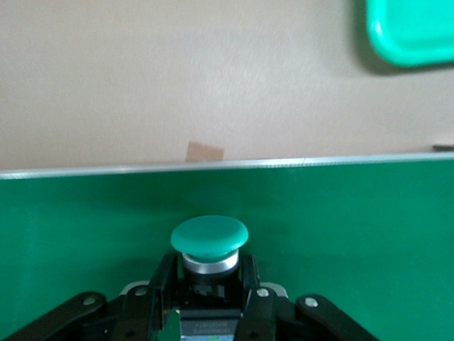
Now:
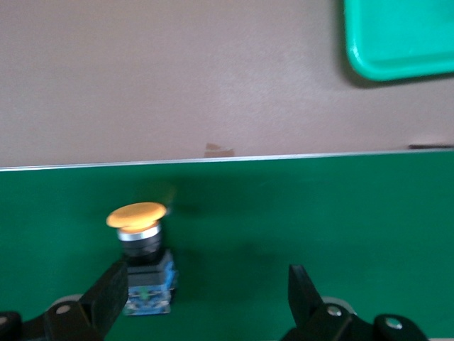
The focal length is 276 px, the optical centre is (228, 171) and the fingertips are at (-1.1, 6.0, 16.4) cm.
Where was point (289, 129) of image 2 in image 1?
[291, 125]
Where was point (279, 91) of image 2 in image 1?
[279, 77]
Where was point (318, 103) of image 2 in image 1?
[326, 93]
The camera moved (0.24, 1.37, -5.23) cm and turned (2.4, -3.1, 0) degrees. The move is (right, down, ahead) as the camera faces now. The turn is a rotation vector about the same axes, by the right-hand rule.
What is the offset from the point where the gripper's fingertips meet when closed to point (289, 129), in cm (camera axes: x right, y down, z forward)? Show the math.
Match in image 1: (291, 125)
Lens distortion: small
Corrected for the turn = (291, 125) rotated by (-2.4, 3.1, 0) degrees = (306, 136)
Disparity in x = 306 − 289 = 17 px
Pixels from centre = 306 − 228 = 78 px
Depth = (focal length × move right − pixels from centre × move ahead) ÷ disparity = (276 × 0.24 − 78 × (-5.23)) ÷ 17 = (66.24 − (-407.94)) ÷ 17 = 474.18 ÷ 17 = 27.9 cm
Right of the camera = (x − centre x) × depth ÷ focal length = (289 − 228) × 27.9 ÷ 276 = 6.2 cm
Down from the camera = (y − centre y) × depth ÷ focal length = (129 − 171) × 27.9 ÷ 276 = -4.2 cm
From the fingertips = (right, down, depth) − fingertips = (6.2, -4.2, 27.9) − (-1.1, 6.0, 16.4) = (7.3, -10.2, 11.5) cm
Would the fingertips close on that exact spot? no
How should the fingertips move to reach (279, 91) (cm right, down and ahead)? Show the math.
Match in image 1: (279, 77)
Lens distortion: small
Corrected for the turn = (279, 77) rotated by (-2.4, 3.1, 0) degrees = (294, 89)
Disparity in x = 294 − 279 = 15 px
Pixels from centre = 294 − 228 = 66 px
Depth = (focal length × move right − pixels from centre × move ahead) ÷ disparity = (276 × 0.24 − 66 × (-5.23)) ÷ 15 = (66.24 − (-345.18)) ÷ 15 = 411.42 ÷ 15 = 27.4 cm
Right of the camera = (x − centre x) × depth ÷ focal length = (279 − 228) × 27.4 ÷ 276 = 5.1 cm
Down from the camera = (y − centre y) × depth ÷ focal length = (91 − 171) × 27.4 ÷ 276 = -7.9 cm
From the fingertips = (right, down, depth) − fingertips = (5.1, -7.9, 27.4) − (-1.1, 6.0, 16.4) = (6.2, -13.9, 11.0) cm
Would the fingertips close on that exact spot? no
